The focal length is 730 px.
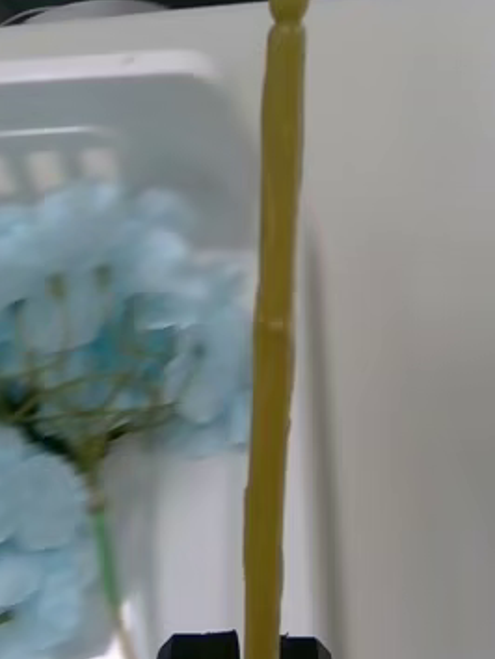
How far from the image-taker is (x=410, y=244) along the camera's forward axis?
0.39 meters

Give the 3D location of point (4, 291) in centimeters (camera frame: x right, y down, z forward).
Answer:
(-8.1, -1.3, 24.4)

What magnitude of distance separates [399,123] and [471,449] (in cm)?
20.4

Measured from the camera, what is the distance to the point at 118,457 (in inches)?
12.31

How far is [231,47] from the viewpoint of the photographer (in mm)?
474

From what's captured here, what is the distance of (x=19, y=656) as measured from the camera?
0.891 ft

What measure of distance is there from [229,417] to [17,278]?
0.11 metres

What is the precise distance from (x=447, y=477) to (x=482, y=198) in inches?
6.35

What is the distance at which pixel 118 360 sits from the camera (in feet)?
0.92

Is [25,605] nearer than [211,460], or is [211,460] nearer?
[25,605]

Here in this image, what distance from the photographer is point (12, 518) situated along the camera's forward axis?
0.26 meters

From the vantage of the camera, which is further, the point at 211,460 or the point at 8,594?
the point at 211,460

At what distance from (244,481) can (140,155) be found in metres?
0.15

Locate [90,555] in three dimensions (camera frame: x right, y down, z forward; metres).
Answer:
(-0.058, 0.083, 0.272)

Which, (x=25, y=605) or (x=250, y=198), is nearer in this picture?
(x=25, y=605)

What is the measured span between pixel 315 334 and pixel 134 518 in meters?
0.12

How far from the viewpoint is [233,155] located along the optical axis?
0.32 metres

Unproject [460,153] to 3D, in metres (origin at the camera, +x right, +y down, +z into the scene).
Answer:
(0.122, -0.101, 0.414)

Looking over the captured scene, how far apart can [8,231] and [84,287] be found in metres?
0.03

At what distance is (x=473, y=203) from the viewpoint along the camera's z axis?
396 millimetres

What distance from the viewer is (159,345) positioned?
0.917 ft
